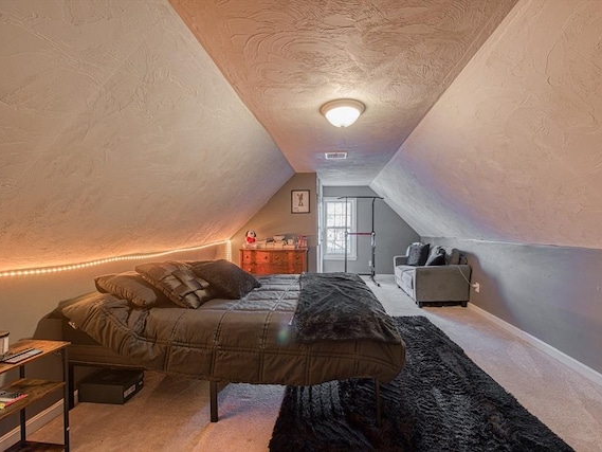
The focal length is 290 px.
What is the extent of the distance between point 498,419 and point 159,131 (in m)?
2.89

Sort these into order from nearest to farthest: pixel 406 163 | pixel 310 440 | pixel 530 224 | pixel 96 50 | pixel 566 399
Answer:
pixel 96 50 → pixel 310 440 → pixel 566 399 → pixel 530 224 → pixel 406 163

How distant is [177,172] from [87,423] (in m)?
1.83

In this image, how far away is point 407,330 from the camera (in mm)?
3459

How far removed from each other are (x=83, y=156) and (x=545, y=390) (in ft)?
11.7

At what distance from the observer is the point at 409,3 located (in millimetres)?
1286

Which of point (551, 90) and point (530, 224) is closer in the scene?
point (551, 90)

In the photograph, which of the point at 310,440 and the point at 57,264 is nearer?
the point at 310,440

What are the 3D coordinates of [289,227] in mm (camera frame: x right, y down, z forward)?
(-198, 19, 5318)

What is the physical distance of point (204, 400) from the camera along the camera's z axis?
7.31 ft

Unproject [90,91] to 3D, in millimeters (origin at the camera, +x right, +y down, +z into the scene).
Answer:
(-948, -608, 1362)

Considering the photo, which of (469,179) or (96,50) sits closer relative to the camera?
(96,50)

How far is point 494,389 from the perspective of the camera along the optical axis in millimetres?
2190

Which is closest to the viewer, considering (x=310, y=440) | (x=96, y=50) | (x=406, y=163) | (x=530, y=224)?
(x=96, y=50)

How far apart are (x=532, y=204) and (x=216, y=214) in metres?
3.44

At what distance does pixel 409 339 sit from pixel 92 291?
313cm

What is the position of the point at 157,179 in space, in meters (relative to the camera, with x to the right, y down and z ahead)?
(-1.10, -0.36, 2.29)

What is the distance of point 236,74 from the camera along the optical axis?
193 cm

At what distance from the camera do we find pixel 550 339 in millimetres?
2778

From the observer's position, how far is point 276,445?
1.70 metres

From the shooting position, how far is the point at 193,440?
71.3 inches

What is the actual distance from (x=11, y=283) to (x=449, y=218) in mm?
4727

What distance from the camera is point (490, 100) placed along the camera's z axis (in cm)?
186
